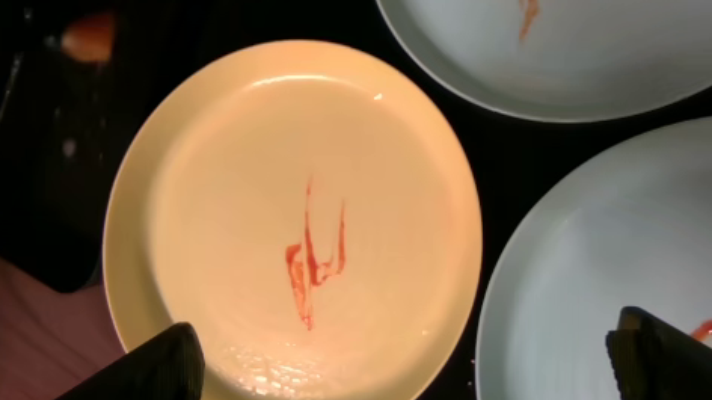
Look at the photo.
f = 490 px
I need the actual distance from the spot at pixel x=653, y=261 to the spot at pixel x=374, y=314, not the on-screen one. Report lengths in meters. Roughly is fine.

~0.12m

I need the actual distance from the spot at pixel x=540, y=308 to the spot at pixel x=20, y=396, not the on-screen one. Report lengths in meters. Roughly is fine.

~0.34m

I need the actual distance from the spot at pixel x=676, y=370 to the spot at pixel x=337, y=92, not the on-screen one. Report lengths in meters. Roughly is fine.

~0.19m

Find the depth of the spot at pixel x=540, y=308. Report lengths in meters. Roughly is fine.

~0.19m

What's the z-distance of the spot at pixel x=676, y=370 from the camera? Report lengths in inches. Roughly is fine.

~3in

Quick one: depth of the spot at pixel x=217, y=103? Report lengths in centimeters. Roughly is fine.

~26cm

